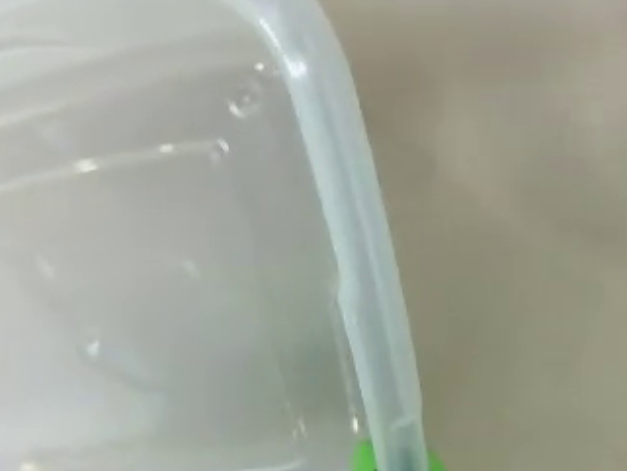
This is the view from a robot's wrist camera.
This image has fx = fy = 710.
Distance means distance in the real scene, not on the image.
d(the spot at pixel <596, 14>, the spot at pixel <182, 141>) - 4.5 in
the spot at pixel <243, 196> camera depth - 7.4 in
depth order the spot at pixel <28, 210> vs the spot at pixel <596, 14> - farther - the spot at pixel <28, 210>
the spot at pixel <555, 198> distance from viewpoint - 7.5 in
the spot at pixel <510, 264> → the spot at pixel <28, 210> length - 5.6 in
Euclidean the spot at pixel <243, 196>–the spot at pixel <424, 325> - 2.6 in
